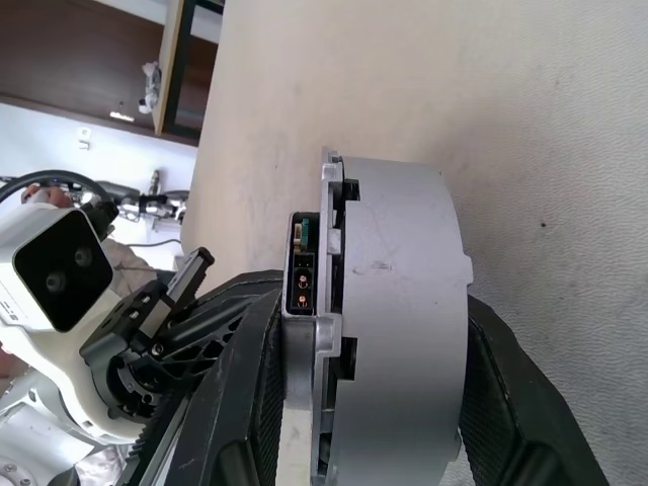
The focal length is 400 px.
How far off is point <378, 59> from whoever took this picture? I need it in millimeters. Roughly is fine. 184 mm
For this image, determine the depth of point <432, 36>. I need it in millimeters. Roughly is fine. 152 mm
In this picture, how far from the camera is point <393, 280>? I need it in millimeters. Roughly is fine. 73 mm
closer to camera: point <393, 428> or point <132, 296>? point <393, 428>
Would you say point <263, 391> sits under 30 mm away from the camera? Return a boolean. false
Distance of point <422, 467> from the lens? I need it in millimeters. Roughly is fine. 74 mm
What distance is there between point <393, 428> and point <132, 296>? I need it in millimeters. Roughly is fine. 142 mm
